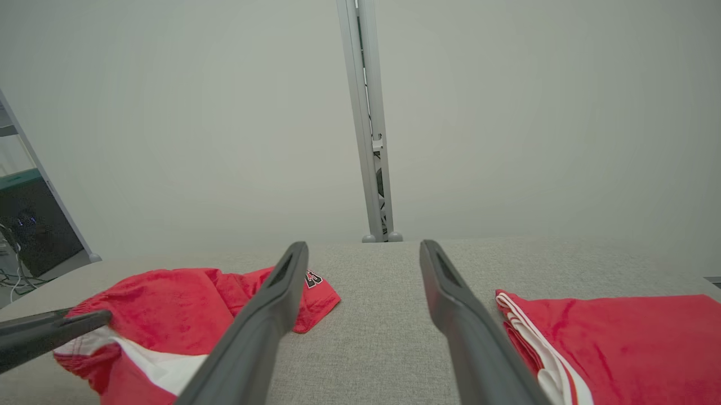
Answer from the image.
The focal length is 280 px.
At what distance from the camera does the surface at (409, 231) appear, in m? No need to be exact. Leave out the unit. 0.77
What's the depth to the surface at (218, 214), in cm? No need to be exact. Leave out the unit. 80
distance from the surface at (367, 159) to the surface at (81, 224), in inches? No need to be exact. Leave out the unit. 38
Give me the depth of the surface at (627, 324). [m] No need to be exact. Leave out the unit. 0.23
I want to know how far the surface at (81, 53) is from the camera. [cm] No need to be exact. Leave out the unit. 66
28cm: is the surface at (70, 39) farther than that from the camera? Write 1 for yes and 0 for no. 1
